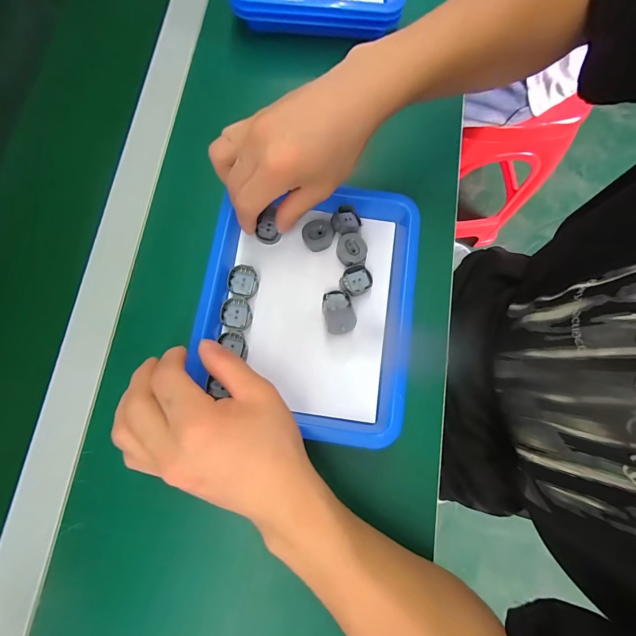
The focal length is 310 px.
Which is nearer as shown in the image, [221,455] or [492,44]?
[221,455]

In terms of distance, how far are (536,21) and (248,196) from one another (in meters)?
0.24

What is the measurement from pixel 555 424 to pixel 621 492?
5.6cm

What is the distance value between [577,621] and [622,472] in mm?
107

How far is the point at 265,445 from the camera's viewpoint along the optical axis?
7.01 inches

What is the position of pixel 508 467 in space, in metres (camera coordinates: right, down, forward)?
(0.200, 0.157, 0.330)

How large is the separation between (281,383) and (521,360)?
0.22 metres

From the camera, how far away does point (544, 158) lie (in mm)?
737

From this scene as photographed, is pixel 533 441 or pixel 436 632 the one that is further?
pixel 533 441

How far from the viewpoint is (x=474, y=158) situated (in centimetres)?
69.9

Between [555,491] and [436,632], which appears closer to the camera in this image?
[436,632]

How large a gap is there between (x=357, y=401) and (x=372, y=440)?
0.04m

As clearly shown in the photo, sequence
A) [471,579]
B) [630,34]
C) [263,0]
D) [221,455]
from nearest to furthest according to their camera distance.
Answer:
[221,455] < [630,34] < [263,0] < [471,579]

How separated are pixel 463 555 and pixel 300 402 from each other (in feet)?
3.68

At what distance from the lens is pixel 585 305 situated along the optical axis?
0.23 m

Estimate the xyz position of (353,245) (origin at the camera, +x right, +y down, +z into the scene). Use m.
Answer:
(0.032, -0.065, 0.282)

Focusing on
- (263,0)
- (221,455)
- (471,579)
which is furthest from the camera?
(471,579)

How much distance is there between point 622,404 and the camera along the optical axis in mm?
205

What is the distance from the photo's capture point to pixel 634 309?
20.1cm

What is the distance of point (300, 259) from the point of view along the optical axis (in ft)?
0.97

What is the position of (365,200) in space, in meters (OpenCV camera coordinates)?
(0.043, -0.107, 0.285)

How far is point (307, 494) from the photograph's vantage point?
18.4cm

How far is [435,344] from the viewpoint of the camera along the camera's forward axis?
34.8cm
